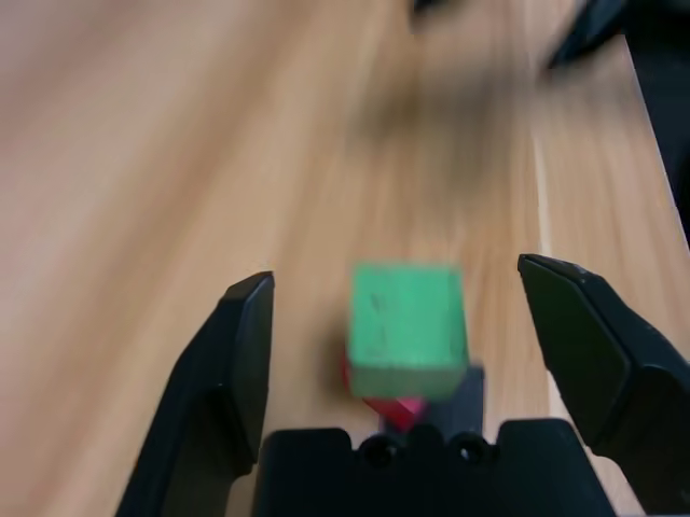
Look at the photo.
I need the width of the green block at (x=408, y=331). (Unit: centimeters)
About 4.3 cm
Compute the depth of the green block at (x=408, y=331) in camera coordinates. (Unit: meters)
About 0.159 m
